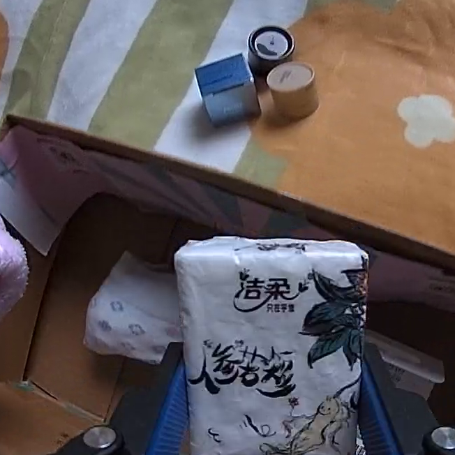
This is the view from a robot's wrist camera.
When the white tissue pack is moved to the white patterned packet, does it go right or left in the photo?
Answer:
left
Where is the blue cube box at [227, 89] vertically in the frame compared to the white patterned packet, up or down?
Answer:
up
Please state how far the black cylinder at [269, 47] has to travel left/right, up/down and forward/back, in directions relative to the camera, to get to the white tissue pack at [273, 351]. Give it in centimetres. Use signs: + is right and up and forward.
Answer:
[+0.0, -15.8, -17.7]
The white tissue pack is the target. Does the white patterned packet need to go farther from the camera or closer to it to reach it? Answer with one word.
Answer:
closer
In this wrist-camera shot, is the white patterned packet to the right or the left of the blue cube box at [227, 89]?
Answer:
left
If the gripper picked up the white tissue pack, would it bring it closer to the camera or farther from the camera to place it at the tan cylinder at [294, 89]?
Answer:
farther
